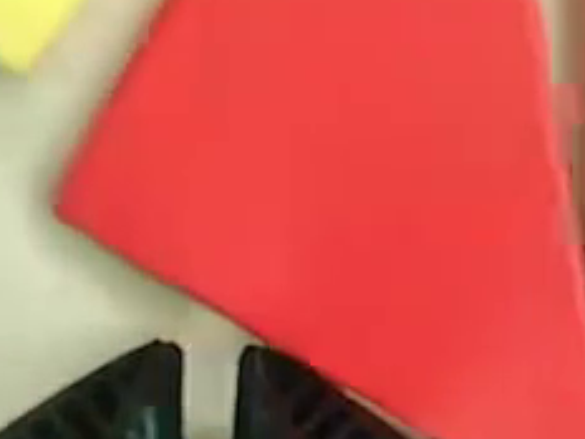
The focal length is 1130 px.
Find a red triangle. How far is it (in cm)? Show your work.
Pixel: (321, 150)
Edges: (95, 119), (544, 48)
Size in pixels = √((544 - 95)² + (119 - 48)²) = 455 px
Actual size ≈ 4.2 cm
Depth = focal length · actual size / size in pixels = 1130 · 4.2 / 455 = 10.4 cm
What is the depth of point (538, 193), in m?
0.11
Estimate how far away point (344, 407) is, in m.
0.11
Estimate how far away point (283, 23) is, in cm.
10.2
